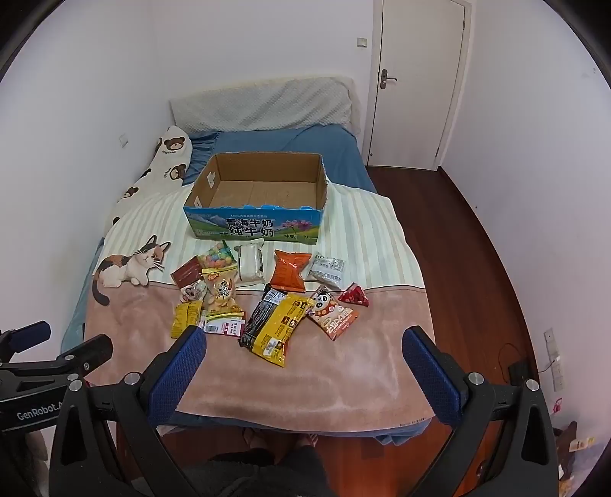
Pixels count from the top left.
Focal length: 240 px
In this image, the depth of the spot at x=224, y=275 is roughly 0.6m.
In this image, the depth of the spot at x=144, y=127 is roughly 1.2m.
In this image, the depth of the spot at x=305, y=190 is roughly 0.7m.
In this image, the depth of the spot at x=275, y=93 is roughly 1.6m.
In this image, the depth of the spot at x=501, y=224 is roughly 1.5m.
